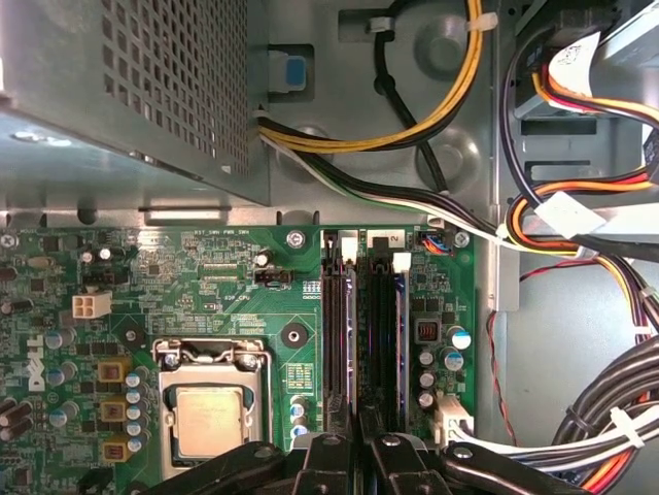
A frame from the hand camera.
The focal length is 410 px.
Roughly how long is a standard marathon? A standard marathon is about 42.2 kilometres long.
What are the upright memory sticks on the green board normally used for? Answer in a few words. Temporarily storing data in use
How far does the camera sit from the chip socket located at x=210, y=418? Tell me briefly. Around 18.0 centimeters.
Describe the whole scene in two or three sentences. The photo looks down into an open metal computer case with a green Dell motherboard at the lower left, fitted with a processor and memory sticks. A perforated metal box sits at the upper left, and bundles of yellow, black, orange, red and white cables run across the right side. Black gripper parts reach in from the bottom edge.
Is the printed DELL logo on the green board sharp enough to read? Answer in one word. Yes
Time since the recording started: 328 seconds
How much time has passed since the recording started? 328 seconds have passed since the recording started.
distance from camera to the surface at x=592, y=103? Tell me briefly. Roughly 11.4 centimeters from the viewpoint.
